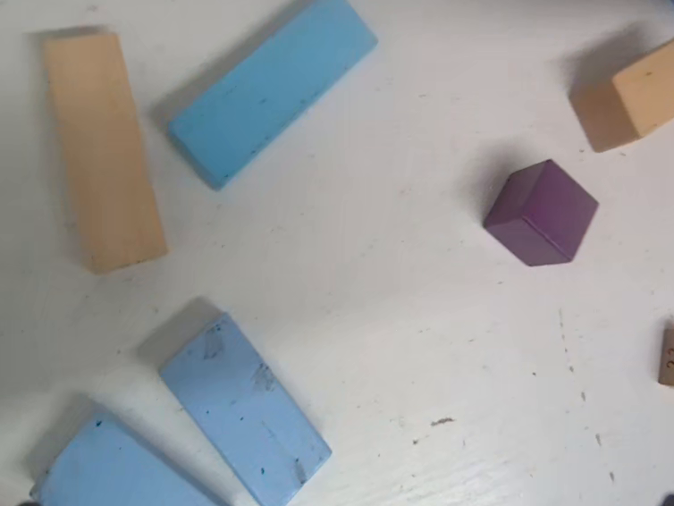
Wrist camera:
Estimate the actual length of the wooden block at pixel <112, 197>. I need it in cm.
around 7.5 cm
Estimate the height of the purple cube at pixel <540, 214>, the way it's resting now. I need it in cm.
around 3.0 cm
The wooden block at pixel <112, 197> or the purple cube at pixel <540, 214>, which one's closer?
the wooden block
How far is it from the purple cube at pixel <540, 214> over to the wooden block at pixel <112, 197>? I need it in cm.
around 16.0 cm
